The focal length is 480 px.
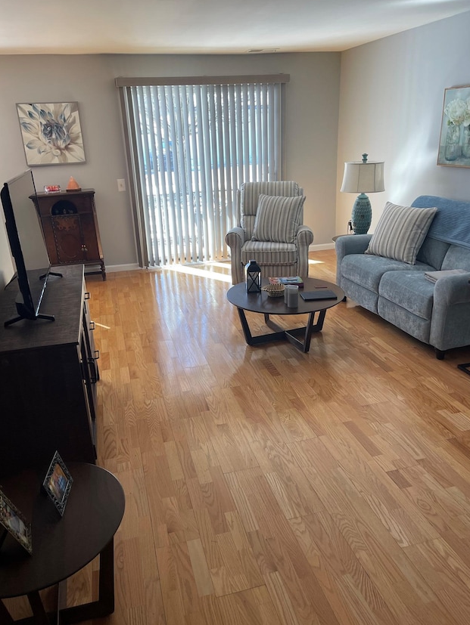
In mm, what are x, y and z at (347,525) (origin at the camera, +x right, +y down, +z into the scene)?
(465, 886, 1991)

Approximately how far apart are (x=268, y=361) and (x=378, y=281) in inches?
46.0

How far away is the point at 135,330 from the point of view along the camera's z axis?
13.4 feet

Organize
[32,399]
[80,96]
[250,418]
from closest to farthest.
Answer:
1. [32,399]
2. [250,418]
3. [80,96]

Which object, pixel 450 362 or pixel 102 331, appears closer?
pixel 450 362

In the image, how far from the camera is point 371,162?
4483 millimetres

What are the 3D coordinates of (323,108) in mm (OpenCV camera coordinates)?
(1099, -2536, 5936)

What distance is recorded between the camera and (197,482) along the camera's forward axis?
2.27 m

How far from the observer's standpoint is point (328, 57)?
5.75 metres

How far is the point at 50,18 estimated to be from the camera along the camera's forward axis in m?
3.30

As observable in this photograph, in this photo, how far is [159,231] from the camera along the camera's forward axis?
19.0 feet

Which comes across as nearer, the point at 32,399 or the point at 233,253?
the point at 32,399

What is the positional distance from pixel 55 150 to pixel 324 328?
357 centimetres

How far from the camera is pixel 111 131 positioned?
538 cm

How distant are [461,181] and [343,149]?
2245 mm

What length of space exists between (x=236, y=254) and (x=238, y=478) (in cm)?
280

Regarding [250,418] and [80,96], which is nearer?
[250,418]

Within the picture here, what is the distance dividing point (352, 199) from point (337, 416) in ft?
12.6

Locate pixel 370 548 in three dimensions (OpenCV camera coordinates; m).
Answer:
(0.53, 0.93, 1.88)

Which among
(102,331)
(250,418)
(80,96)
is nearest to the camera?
(250,418)

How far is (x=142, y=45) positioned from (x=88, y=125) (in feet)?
3.74

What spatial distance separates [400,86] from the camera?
4.71 metres

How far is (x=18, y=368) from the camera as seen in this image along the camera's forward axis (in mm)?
2033
